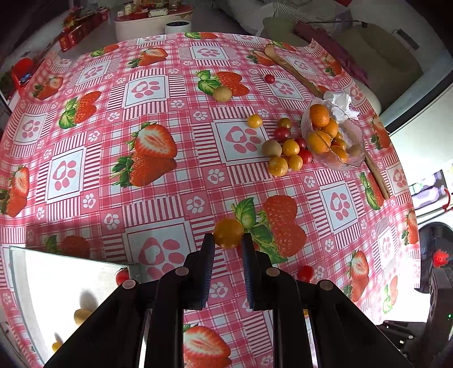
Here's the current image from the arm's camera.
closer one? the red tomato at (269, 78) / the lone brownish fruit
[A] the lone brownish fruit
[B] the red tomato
[A] the lone brownish fruit
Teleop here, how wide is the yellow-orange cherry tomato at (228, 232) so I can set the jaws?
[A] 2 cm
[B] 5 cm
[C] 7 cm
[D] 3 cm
[A] 2 cm
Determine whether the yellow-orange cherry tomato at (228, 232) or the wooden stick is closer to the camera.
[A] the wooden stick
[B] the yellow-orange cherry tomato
[B] the yellow-orange cherry tomato
